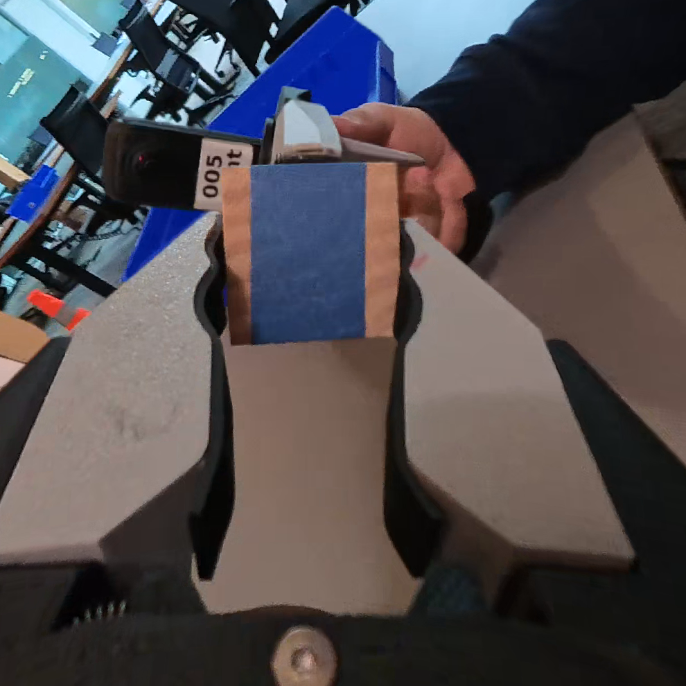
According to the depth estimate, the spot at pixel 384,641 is 56 mm from the camera.
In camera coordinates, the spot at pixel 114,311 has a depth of 96 mm.
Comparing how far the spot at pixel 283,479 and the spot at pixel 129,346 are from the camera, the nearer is the spot at pixel 129,346.
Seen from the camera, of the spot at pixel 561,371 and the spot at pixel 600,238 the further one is the spot at pixel 600,238.
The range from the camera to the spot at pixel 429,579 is 65 mm.
